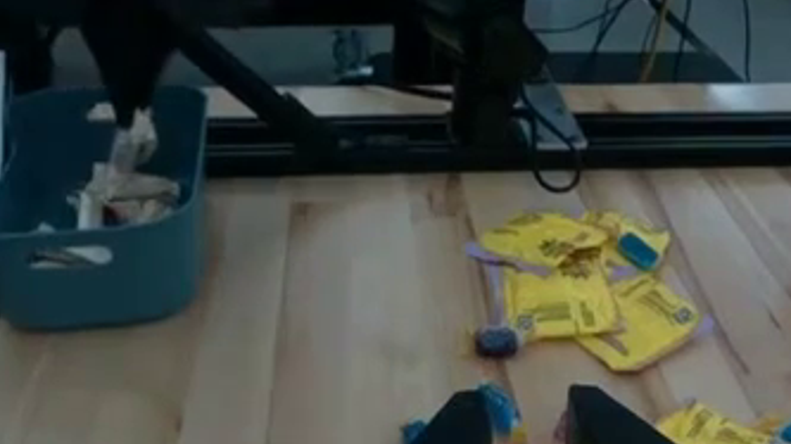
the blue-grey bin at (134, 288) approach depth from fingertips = 34 cm
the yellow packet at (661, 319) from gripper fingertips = 40 cm
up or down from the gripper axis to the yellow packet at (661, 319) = down
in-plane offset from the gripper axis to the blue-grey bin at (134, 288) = 19 cm left; 11 cm down
